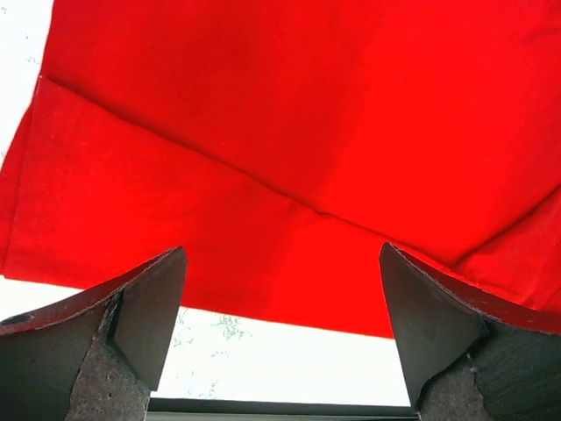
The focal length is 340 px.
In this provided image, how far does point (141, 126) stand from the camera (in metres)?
0.22

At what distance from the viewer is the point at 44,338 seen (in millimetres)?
62

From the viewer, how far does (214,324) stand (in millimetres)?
289

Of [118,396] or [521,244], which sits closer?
[118,396]

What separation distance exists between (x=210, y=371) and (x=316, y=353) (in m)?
0.10

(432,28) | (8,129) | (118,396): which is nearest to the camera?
(118,396)

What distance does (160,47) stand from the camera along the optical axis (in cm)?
20.9

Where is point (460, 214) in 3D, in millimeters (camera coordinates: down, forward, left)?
(3, 345, -177)

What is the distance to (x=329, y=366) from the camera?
1.163 ft

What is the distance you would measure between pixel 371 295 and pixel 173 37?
10.90 inches

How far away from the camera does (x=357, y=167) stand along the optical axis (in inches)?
11.33

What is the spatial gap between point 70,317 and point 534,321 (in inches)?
3.88

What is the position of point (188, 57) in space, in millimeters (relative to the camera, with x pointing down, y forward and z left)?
(-98, 217, 61)

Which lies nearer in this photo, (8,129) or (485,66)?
(8,129)

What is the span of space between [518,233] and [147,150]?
38.7cm

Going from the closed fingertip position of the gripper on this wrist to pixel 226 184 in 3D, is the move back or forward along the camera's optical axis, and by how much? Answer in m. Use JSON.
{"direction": "forward", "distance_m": 0.103}

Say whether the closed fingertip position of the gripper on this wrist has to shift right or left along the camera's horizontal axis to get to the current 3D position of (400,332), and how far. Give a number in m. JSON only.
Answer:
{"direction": "right", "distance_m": 0.043}

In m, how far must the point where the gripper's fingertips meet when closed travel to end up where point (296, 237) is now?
0.14

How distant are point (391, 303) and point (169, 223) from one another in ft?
0.56

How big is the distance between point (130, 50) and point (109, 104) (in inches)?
1.38

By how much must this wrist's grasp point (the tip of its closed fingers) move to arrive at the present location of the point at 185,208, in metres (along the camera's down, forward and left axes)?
(-0.021, 0.097, 0.070)

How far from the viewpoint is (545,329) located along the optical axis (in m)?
0.06

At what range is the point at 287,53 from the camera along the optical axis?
238mm

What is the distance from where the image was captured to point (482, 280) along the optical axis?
38.3 centimetres

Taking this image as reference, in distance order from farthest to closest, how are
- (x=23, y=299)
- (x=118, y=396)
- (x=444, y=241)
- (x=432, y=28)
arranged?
(x=444, y=241) > (x=432, y=28) > (x=23, y=299) > (x=118, y=396)

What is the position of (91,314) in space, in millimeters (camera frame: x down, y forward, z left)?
(24, 78, 45)

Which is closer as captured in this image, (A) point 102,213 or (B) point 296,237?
(A) point 102,213
